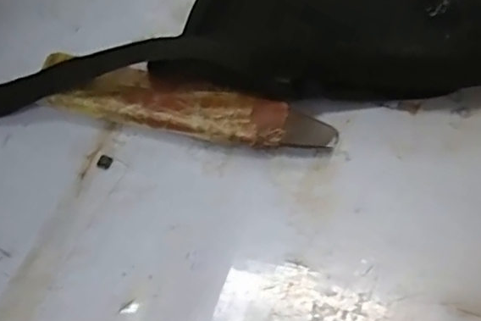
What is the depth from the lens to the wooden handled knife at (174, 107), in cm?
32.8
